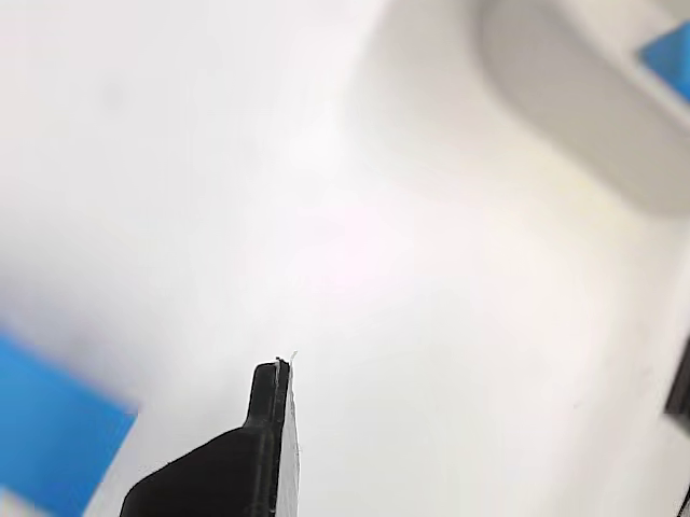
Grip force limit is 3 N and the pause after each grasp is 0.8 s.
Prompt: Say how far the spot @ 582,119 is from point 474,79. Roughly is fine.
Response: 6 cm.

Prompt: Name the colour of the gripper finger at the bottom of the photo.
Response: Mostly black

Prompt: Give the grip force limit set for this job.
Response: The grip force limit is 3 N.

Prompt: Please determine how far apart point 153,199 and point 546,168 are. Roughly is fine.
Response: 20 cm.

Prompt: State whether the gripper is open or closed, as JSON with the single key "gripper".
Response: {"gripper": "open"}

Prompt: Give me the range from the camera to the spot @ 582,119. Roughly is fine.
Response: 37 cm.

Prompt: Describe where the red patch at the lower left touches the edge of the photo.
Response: The patch at the lower left is blue, not red, and it meets the photo's left edge.

